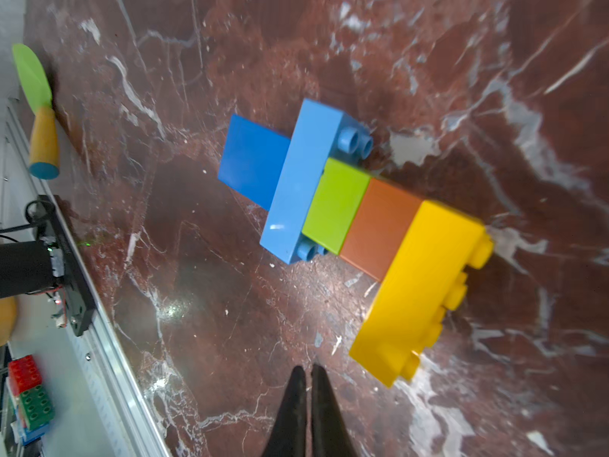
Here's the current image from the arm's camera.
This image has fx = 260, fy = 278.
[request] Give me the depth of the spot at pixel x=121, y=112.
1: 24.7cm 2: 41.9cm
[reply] 1
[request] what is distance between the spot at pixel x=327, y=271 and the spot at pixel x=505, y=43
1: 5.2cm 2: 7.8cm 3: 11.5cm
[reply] 3
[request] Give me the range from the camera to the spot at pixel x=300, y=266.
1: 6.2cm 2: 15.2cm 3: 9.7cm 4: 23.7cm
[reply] 2
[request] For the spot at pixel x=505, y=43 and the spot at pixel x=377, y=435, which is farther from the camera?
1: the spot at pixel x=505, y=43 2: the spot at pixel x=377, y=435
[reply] 2
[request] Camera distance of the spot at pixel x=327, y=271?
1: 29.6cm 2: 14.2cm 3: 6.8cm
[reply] 2
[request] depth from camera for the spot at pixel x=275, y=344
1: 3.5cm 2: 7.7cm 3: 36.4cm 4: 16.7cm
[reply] 4
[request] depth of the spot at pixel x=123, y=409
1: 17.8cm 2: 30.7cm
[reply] 2
